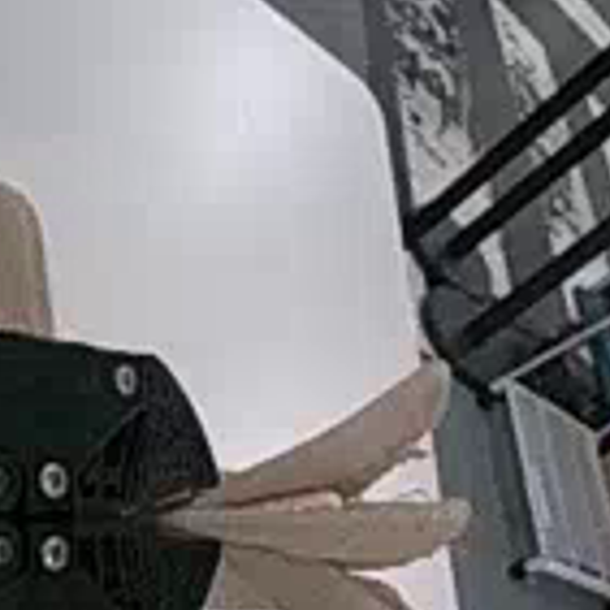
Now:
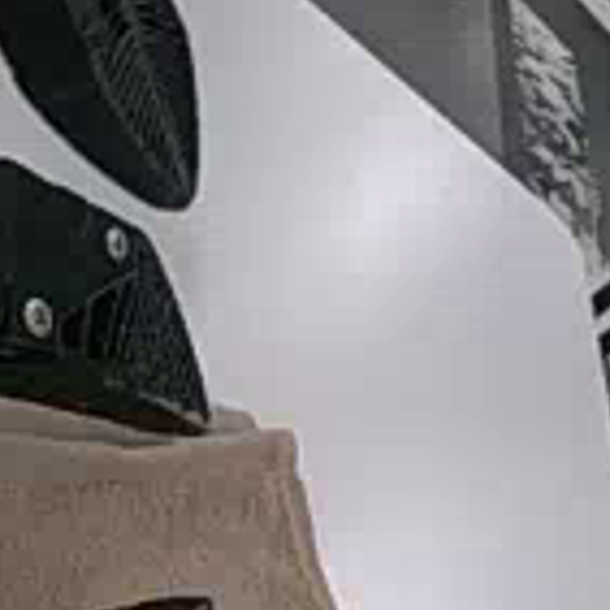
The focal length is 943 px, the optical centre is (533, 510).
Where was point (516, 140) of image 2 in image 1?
[379, 26]
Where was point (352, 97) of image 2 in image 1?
out of view
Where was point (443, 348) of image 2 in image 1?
[224, 188]
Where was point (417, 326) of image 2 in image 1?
[197, 167]
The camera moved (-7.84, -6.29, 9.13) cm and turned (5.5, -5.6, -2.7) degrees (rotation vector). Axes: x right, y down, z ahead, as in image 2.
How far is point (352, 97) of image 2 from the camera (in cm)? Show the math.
In image 1: out of view, so can't triangulate
Depth ~ 61.5 cm
